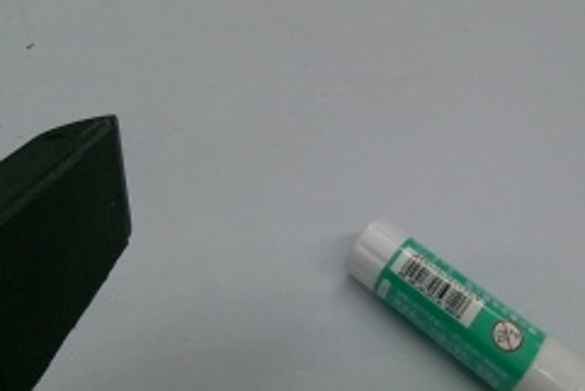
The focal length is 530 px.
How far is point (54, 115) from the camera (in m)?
0.248
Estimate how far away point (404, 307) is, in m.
0.192
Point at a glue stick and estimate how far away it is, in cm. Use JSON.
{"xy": [552, 384], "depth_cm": 17.3}
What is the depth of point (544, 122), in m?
0.302
